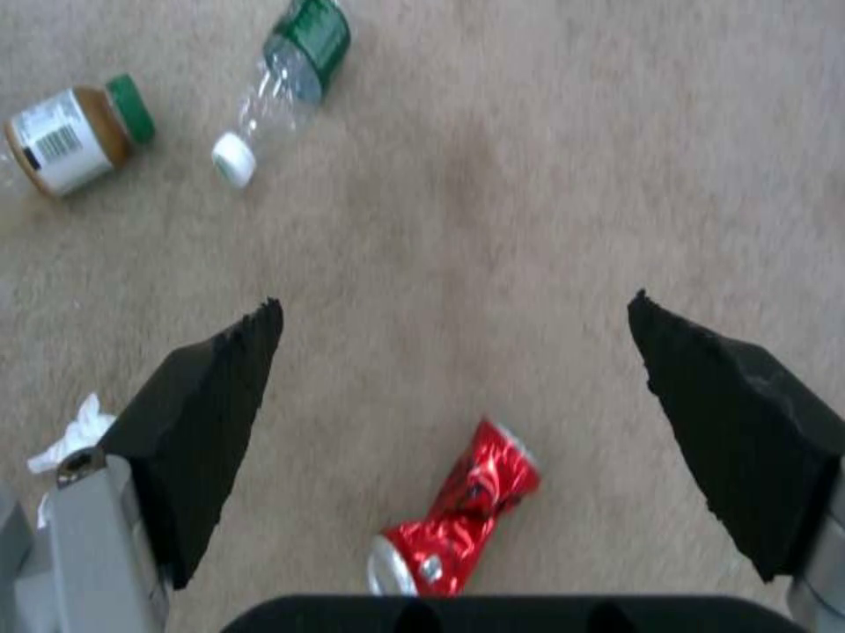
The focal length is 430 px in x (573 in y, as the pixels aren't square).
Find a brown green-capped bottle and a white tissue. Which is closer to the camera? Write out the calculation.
Brown green-capped bottle: pixel (70, 141), depth: about 33.7 cm
White tissue: pixel (67, 436), depth: about 29.4 cm
Compare the depths: 29.4 < 33.7
Closer to the camera: white tissue
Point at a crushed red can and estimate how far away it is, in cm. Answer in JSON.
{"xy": [458, 520], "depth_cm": 28.2}
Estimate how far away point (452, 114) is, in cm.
42.6
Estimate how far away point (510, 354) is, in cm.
35.8
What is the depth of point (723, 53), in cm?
47.7
